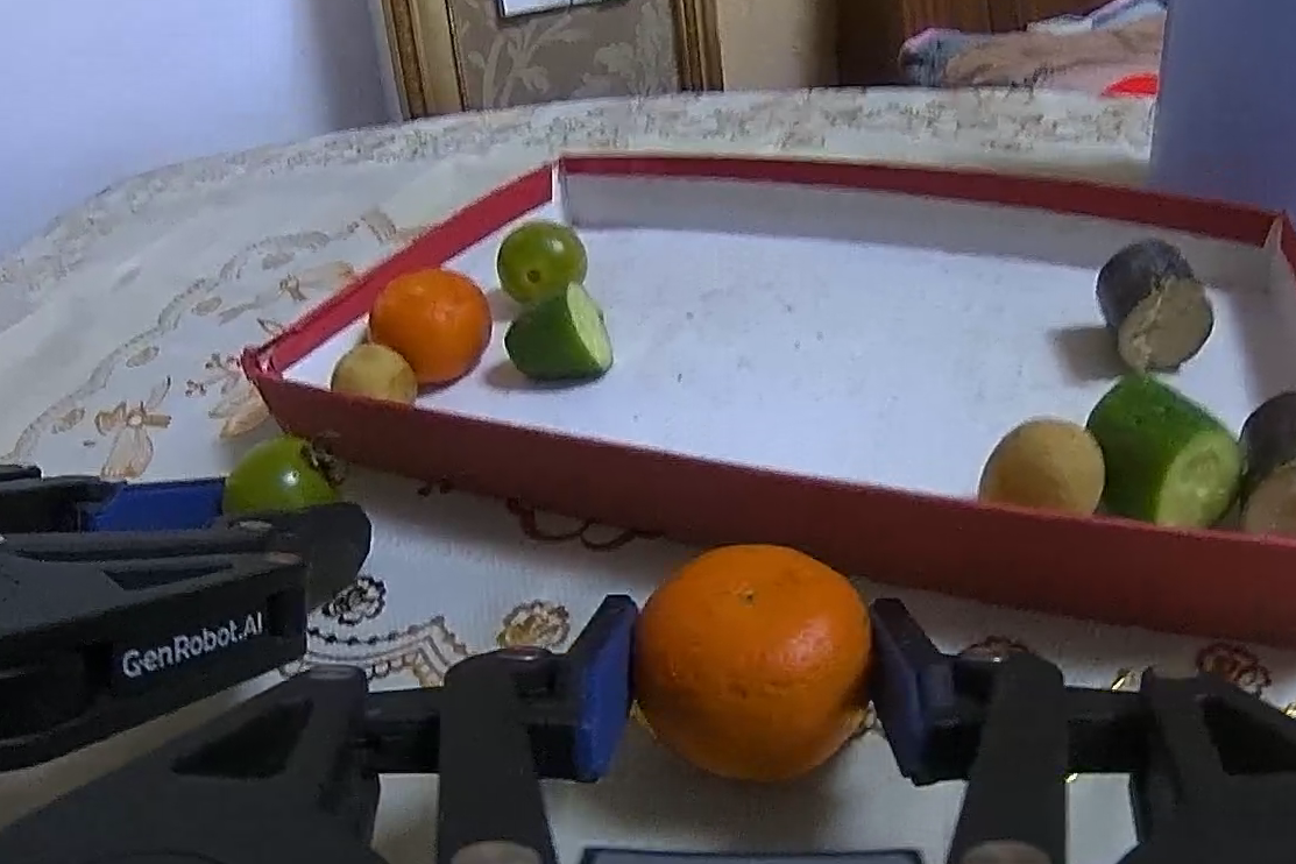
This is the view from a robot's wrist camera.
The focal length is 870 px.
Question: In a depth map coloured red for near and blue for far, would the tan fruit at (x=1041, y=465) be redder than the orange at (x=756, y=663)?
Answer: no

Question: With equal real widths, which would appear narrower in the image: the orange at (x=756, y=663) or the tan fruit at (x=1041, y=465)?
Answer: the tan fruit

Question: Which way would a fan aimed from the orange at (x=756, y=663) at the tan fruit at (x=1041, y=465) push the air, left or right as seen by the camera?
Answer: right

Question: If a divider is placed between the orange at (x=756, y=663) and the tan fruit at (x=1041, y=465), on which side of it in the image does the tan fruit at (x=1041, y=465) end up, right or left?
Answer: right

